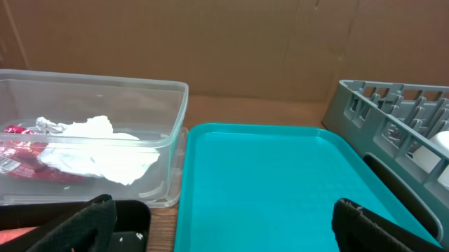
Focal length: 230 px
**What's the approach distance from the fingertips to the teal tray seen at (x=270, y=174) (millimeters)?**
around 217 mm

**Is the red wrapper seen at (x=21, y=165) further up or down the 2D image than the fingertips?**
up

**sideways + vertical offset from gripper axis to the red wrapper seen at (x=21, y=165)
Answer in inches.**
left: 9.7 in; down: 3.6 in

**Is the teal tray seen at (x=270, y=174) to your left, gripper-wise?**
no

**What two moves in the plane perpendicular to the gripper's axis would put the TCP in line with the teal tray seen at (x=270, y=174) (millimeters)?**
right: 71 mm; down: 152 mm

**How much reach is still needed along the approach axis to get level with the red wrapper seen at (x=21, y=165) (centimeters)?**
around 15.3 cm

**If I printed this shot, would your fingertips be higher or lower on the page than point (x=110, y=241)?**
higher

